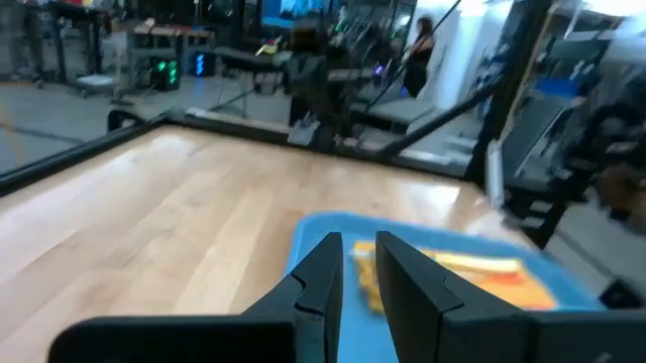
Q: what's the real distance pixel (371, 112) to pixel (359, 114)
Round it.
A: My estimate is 4 centimeters.
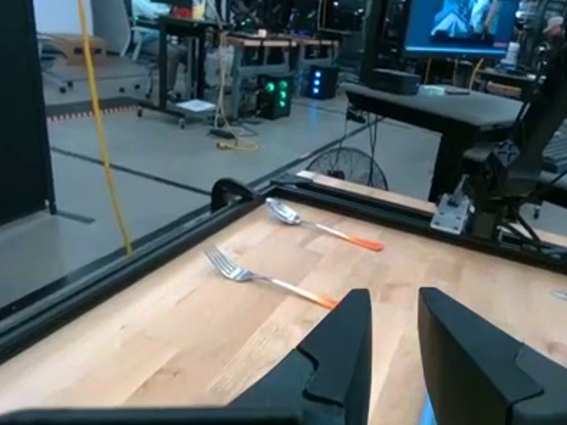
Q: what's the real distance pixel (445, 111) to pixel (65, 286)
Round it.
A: My estimate is 185 centimeters.
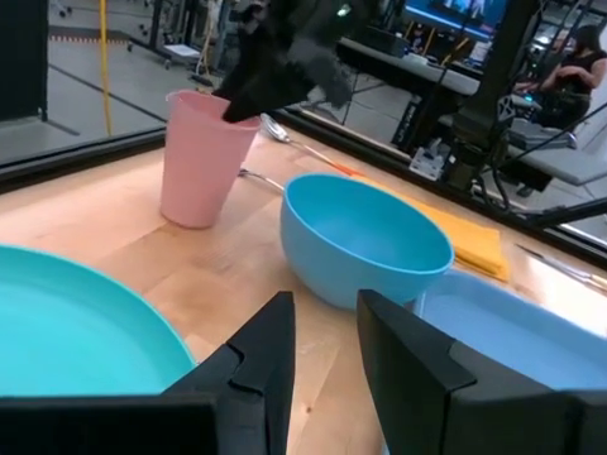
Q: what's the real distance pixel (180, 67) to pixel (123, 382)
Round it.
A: My estimate is 525 centimeters.
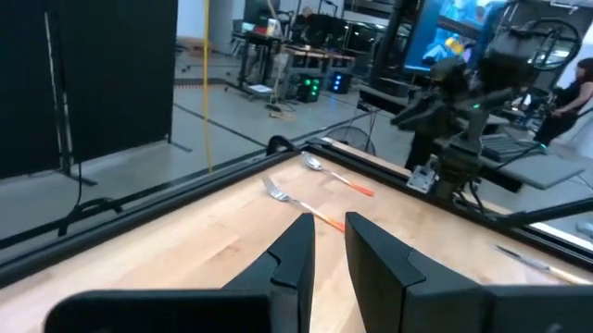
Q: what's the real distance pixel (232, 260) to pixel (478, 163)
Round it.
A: My estimate is 57 centimeters.
